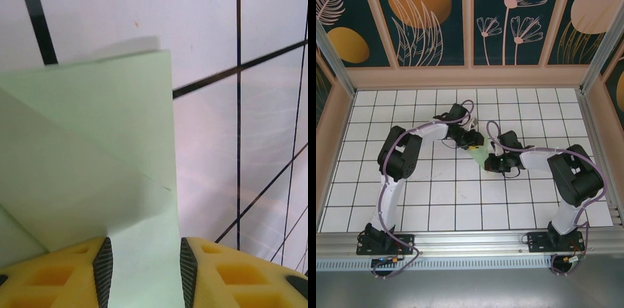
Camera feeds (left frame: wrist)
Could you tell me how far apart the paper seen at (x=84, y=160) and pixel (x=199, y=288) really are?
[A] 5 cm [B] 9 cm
A

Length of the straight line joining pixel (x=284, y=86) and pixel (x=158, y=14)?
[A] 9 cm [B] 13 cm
B

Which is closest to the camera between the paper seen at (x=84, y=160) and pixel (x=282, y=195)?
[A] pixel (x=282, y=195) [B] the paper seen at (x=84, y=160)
B

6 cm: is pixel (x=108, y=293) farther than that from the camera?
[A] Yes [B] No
A

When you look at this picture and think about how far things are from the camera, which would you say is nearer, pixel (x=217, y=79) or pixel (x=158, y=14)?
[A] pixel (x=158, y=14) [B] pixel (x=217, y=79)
A

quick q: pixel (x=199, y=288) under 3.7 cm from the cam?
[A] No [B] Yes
A

